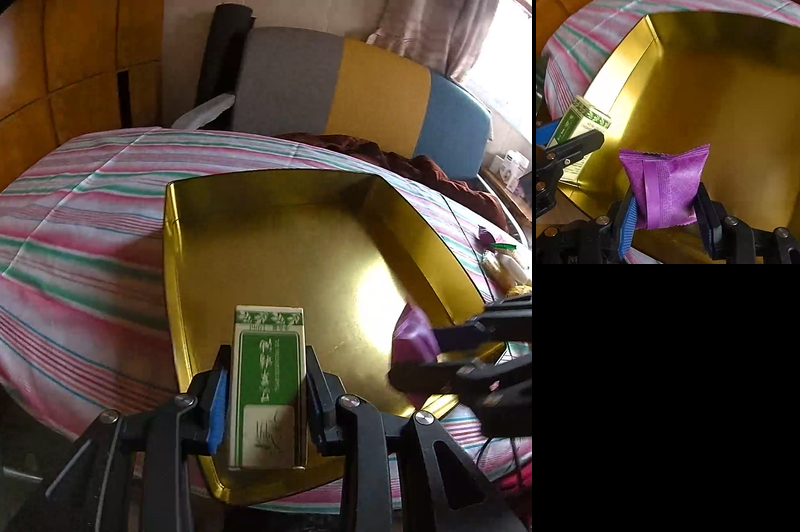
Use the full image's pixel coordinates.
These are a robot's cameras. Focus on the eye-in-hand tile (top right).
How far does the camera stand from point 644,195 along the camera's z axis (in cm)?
10.0

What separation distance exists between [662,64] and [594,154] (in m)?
0.157

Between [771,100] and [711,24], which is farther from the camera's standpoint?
[711,24]

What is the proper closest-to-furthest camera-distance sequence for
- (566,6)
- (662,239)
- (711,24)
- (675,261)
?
(675,261) < (662,239) < (711,24) < (566,6)

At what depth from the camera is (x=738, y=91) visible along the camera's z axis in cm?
19.4

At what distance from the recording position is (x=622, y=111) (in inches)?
8.85

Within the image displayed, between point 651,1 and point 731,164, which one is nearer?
point 731,164

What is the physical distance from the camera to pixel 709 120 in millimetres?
191

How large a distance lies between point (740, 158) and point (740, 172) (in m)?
0.015

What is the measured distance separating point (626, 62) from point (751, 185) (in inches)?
8.88

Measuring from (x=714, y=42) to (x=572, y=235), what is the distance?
0.281 m

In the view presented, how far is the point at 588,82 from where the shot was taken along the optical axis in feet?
0.923

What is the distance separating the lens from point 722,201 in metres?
0.154

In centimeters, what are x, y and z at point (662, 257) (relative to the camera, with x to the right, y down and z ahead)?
(-0.4, 8.7, 10.0)

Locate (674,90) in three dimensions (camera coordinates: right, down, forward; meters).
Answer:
(0.009, -0.053, 0.220)

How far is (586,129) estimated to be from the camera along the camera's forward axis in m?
0.138

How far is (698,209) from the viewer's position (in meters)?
0.094
